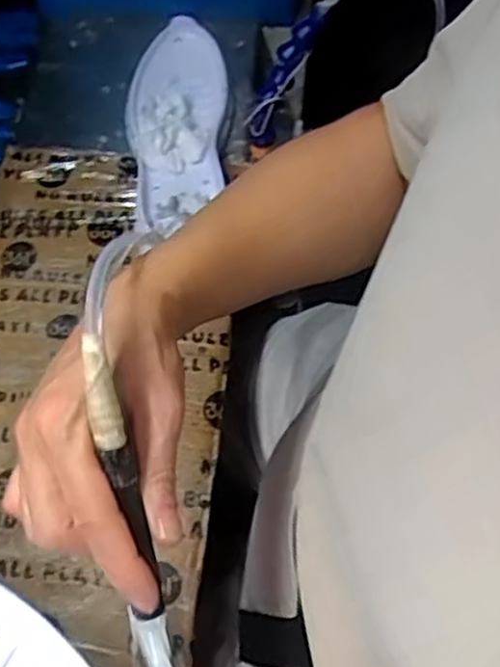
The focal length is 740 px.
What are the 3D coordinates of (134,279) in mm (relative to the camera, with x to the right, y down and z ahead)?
(-59, -27, 368)

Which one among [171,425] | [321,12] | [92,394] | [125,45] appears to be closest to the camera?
[92,394]

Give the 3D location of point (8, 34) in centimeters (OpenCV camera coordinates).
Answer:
(-28.1, -34.7, 84.5)

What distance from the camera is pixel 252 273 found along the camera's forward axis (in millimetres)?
420

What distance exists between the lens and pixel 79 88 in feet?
2.530

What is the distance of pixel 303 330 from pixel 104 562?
0.456 meters

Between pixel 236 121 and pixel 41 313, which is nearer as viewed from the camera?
pixel 41 313

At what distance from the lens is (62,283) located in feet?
2.175

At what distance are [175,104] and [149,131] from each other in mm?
53

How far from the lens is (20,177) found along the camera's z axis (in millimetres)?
716

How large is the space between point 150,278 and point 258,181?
3.84 inches

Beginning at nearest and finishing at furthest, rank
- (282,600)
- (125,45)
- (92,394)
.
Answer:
1. (92,394)
2. (282,600)
3. (125,45)

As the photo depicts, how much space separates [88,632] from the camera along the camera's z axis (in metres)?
0.531

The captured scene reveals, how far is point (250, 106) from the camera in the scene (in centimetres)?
74.4

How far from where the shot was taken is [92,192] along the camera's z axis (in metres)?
0.709

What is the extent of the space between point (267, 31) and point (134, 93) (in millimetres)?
206

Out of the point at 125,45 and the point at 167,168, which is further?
the point at 125,45

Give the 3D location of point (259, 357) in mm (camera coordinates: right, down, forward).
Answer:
(8, 23, 723)

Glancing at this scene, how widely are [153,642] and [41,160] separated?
0.534 meters

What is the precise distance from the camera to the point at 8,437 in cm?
59.6

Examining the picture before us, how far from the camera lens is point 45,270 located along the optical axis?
2.187ft

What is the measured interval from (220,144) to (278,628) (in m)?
0.463
